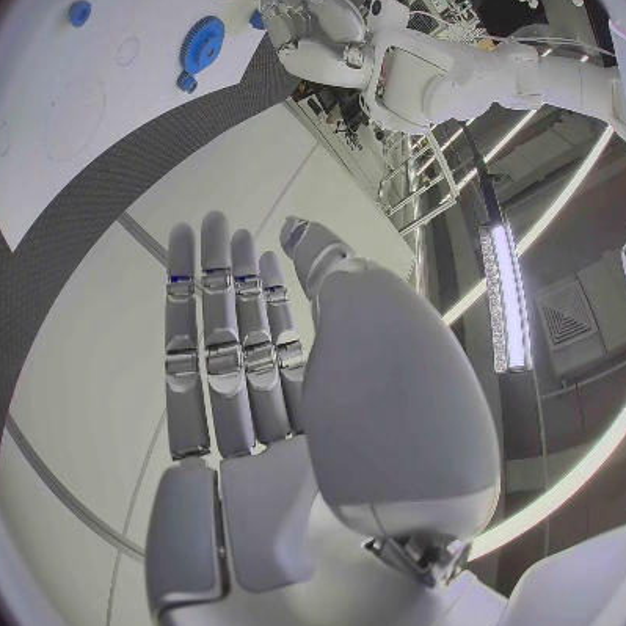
Compare point (248, 90) with point (484, 347): which one is closer to the camera?
A) point (248, 90)
B) point (484, 347)
A) point (248, 90)
Can you tell how far point (476, 311) is from the camera?
A) 2.00 m
B) 0.53 m
C) 1.03 m
A) 2.00 m
What's the depth of point (389, 185) in this frame?
A) 6.13 m
B) 12.66 m
C) 2.97 m
C) 2.97 m
Which one is deeper in the image, point (336, 198) or point (473, 259)?
A) point (336, 198)
B) point (473, 259)
B) point (473, 259)
Tell me the distance from the viewpoint to point (498, 360).
A) 0.67 m
B) 1.01 m
C) 0.44 m
C) 0.44 m
How far is it from point (336, 198) over to point (476, 311)?
A) 1.94 m
B) 3.01 m
A) 1.94 m
